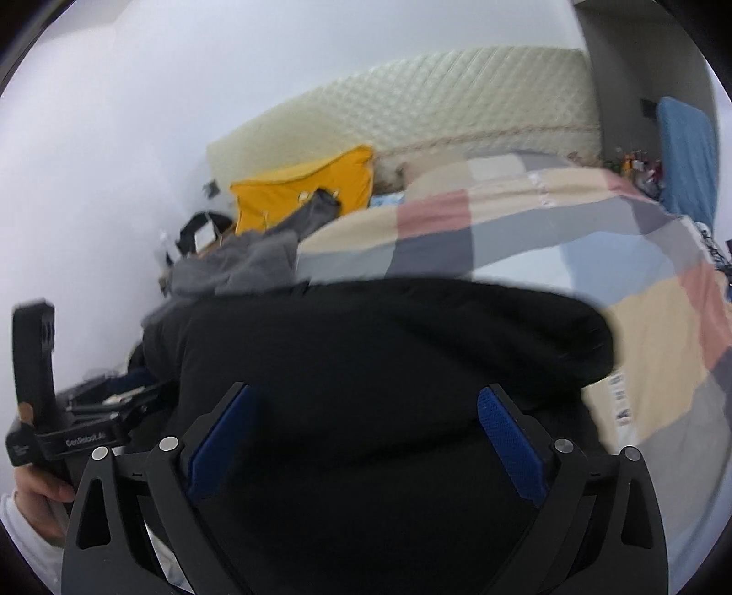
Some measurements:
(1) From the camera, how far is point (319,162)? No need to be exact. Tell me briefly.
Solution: Point (319,162) sits about 973 mm away.
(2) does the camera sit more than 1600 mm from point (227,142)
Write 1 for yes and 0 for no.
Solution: 0
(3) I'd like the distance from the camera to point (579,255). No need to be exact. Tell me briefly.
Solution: 397 mm, roughly.
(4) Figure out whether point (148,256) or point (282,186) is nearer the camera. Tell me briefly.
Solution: Point (282,186) is closer to the camera.
